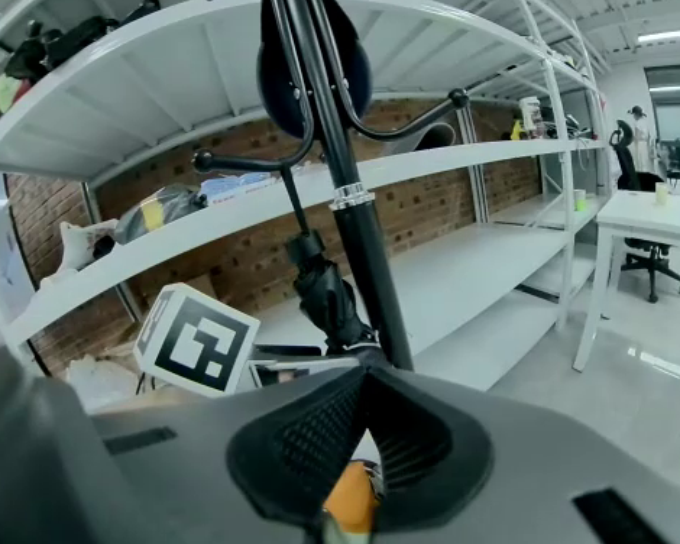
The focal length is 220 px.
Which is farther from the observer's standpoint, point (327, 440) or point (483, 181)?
point (483, 181)

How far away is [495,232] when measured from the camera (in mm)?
1006

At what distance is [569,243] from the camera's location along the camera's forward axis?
2.317ft

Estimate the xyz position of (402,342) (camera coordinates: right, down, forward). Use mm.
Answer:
(88, 102, 297)

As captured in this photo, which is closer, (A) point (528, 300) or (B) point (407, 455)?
(B) point (407, 455)

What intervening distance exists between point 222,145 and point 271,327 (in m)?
0.796

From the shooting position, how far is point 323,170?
0.359 meters

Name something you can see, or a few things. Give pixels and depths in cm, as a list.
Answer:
- black metal coat rack (359, 233): 23.7 cm

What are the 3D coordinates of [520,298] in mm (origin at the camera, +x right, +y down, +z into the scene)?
(1065, 172, 1037)

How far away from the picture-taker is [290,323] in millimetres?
837

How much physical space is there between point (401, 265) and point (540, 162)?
5.711ft

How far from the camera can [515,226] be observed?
3.211 ft

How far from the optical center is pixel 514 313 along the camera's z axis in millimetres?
962

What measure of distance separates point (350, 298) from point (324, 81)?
9.84 inches

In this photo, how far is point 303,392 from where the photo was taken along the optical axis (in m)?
0.082

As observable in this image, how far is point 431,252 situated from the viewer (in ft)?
3.432

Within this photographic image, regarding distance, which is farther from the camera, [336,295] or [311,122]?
[336,295]

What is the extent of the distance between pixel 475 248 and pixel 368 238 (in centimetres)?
90.7
